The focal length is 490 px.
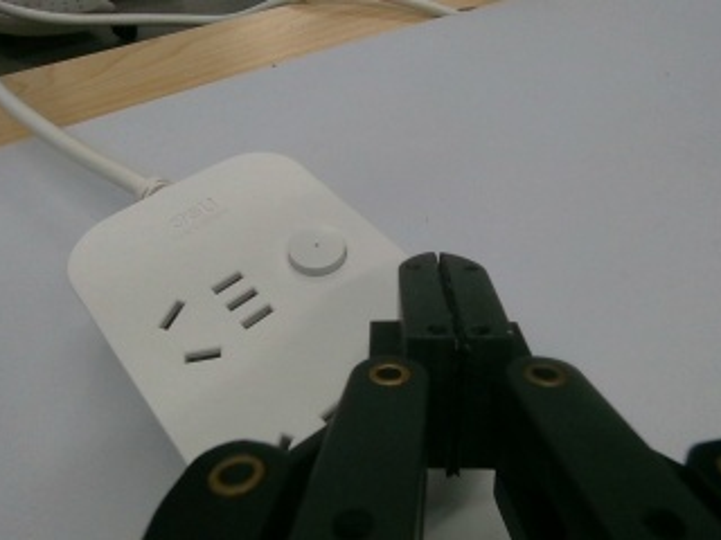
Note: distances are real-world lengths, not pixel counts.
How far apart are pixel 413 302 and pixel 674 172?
0.16 meters

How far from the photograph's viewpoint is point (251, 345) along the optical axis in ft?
0.35

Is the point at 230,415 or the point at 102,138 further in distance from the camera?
the point at 102,138

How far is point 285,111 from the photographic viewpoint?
21.1 centimetres

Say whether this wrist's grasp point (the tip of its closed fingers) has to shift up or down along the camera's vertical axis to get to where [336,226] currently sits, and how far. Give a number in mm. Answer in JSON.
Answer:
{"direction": "up", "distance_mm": 19}

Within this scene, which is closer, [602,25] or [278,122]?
[278,122]

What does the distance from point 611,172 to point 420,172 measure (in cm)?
7.7

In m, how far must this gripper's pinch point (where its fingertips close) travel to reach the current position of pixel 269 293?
0.04

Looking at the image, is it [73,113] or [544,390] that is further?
[73,113]

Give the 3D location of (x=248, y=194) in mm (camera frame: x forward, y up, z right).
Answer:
(135, 21, -30)

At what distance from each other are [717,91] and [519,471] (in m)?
0.24

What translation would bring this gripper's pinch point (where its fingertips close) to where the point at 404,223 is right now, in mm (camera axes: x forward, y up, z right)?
(60, 24, 0)

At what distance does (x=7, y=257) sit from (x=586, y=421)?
0.18 meters

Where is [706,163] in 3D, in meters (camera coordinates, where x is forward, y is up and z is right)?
(0.192, 0.044, 0.142)

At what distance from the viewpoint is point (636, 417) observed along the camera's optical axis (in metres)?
0.13

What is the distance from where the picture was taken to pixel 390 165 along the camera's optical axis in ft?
0.63

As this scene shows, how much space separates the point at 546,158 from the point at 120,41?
1.59 meters

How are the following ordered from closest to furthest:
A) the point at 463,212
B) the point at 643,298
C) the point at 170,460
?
the point at 170,460
the point at 643,298
the point at 463,212

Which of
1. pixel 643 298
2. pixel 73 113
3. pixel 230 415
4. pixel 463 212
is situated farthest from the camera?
pixel 73 113

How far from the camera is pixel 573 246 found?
16.6cm

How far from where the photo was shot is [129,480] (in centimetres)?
12.2

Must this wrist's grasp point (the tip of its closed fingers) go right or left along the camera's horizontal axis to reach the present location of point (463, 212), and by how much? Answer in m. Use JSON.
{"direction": "right", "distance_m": 0.021}

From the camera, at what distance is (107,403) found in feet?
0.44

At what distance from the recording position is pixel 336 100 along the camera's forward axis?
0.709 feet

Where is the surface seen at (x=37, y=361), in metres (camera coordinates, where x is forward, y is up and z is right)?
(0.142, -0.026, -0.091)

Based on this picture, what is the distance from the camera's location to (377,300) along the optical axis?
0.374ft

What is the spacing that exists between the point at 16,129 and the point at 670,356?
28.6 cm
